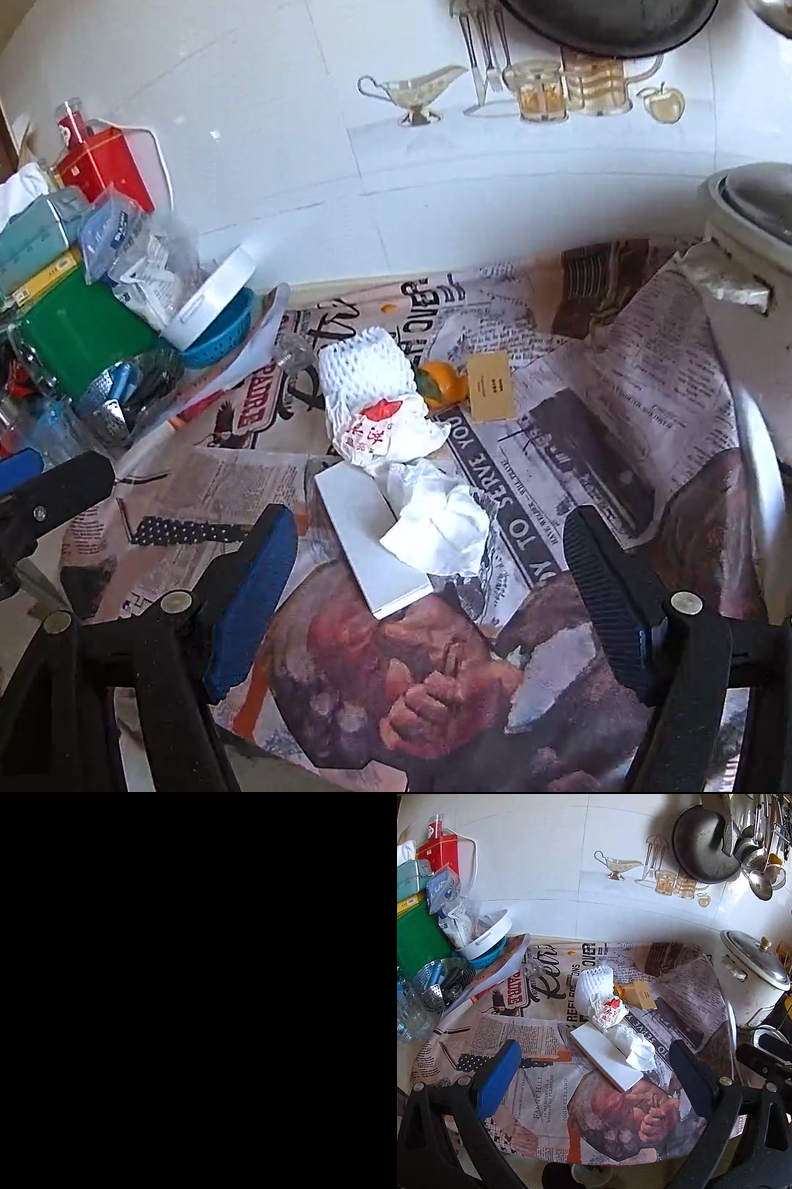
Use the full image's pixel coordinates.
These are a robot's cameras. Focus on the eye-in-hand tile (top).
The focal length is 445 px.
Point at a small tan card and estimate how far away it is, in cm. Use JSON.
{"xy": [492, 384], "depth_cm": 39.1}
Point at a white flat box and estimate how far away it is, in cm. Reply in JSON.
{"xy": [370, 545], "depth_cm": 33.5}
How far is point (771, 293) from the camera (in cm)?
21.0
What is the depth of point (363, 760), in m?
0.225
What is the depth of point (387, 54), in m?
0.385
